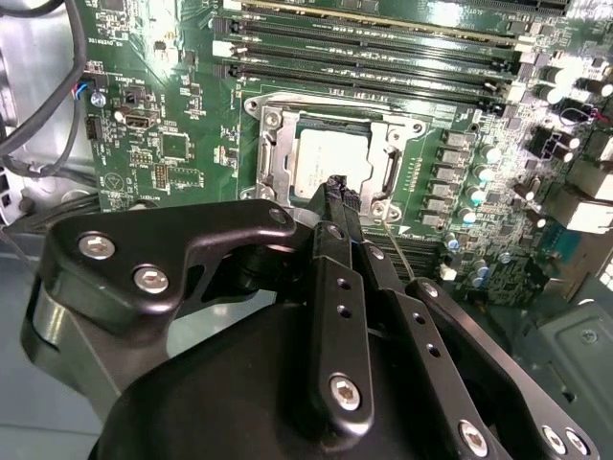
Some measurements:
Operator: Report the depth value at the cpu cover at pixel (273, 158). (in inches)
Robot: 8.7in.
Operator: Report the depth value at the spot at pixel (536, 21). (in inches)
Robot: 7.4in.
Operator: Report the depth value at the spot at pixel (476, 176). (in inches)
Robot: 8.8in.
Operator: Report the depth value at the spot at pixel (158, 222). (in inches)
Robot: 3.4in.
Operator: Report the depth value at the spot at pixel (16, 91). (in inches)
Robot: 8.9in.
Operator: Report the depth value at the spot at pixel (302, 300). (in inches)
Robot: 3.8in.
